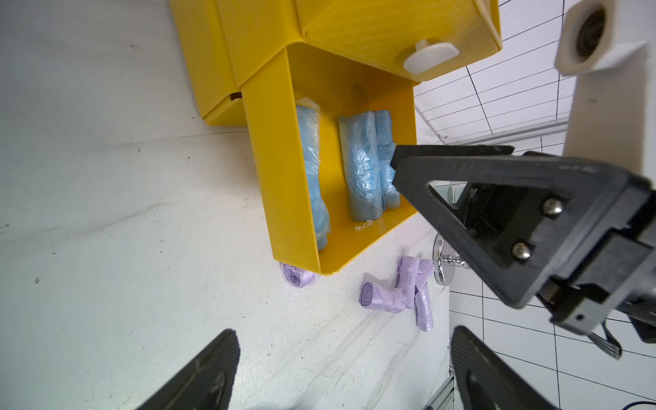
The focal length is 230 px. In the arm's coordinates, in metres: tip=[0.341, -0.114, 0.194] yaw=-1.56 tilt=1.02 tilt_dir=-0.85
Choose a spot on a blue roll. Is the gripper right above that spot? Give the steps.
Blue roll: at (358, 140)
Where the gripper would land: (185, 282)
Error right in the picture ≈ 0.115 m
Error up in the picture ≈ 0.131 m
Picture right, in the arm's axes = (cos(yaw), sin(yaw)) = (cos(-1.56), sin(-1.56)) = (0.011, -1.000)
Picture up, in the arm's axes = (-sin(yaw), cos(yaw)) = (1.000, 0.011)
Move = error right * picture right + error up * picture up = 0.115 * (0.011, -1.000) + 0.131 * (1.000, 0.011) = (0.132, -0.114) m
New position = tip + move = (0.341, -0.114) + (0.132, -0.114) = (0.473, -0.228) m
Length of the move = sqrt(0.132^2 + (-0.114)^2) = 0.174 m
Lined up (within 0.02 m)? 0.174 >= 0.02, so no
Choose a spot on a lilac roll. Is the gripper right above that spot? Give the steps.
Lilac roll: at (377, 298)
Where the gripper would land: (185, 282)
Error right in the picture ≈ 0.267 m
Error up in the picture ≈ -0.058 m
Picture right, in the arm's axes = (cos(yaw), sin(yaw)) = (cos(-1.56), sin(-1.56)) = (0.011, -1.000)
Picture up, in the arm's axes = (-sin(yaw), cos(yaw)) = (1.000, 0.011)
Move = error right * picture right + error up * picture up = 0.267 * (0.011, -1.000) + (-0.058) * (1.000, 0.011) = (-0.055, -0.268) m
New position = tip + move = (0.341, -0.114) + (-0.055, -0.268) = (0.286, -0.382) m
Length of the move = sqrt((-0.055)^2 + (-0.268)^2) = 0.274 m
Lined up (within 0.02 m)? 0.274 >= 0.02, so no
